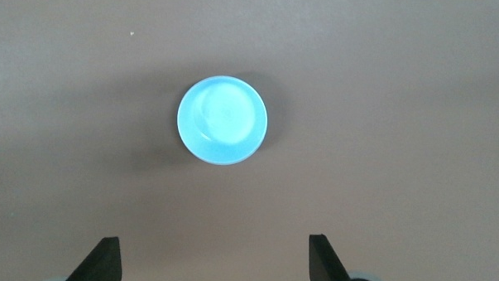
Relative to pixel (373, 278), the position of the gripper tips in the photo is higher.
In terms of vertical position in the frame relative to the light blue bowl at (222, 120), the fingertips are further down.
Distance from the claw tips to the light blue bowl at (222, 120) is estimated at 12 in.
